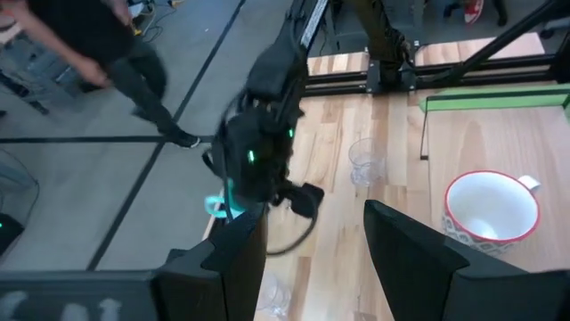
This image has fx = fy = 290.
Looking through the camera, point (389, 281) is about 0.09 m away.
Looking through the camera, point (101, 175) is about 2.26 m away.
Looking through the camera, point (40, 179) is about 2.46 m away.
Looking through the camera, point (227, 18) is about 3.18 m away.
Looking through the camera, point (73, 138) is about 2.70 m away.
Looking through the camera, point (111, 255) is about 1.78 m away.
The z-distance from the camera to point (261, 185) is 0.39 m.
